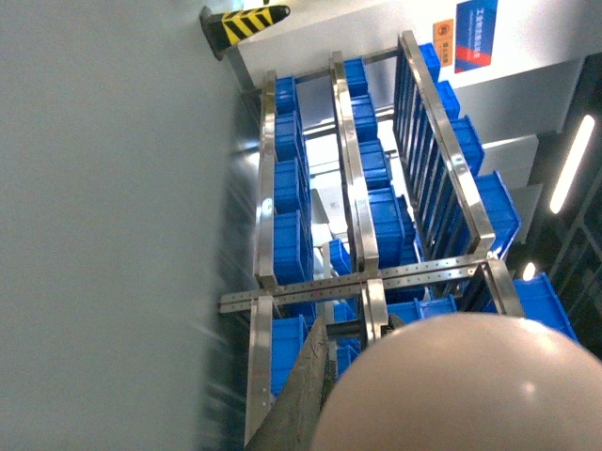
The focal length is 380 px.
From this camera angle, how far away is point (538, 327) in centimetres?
7.8

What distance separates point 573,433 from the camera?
0.198 ft

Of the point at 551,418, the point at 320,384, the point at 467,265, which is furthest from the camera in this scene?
the point at 467,265

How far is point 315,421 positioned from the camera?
0.275 feet

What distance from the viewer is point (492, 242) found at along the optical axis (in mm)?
1768

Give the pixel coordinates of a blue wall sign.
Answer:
[478,32]

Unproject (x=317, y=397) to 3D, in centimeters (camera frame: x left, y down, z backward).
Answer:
(-0.2, 3.8, -8.8)

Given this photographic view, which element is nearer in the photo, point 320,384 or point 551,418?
point 551,418

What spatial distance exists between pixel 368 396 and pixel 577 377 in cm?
3.7

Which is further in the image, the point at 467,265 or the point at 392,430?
the point at 467,265

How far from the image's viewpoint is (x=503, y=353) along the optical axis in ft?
0.230

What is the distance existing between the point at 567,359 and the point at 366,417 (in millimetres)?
39

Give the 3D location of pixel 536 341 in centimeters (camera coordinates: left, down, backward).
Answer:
(-4.3, 2.1, -7.3)

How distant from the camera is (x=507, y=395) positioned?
0.210 ft

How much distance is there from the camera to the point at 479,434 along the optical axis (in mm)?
62

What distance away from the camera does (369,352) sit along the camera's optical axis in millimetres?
85

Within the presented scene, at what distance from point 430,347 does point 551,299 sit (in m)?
1.773
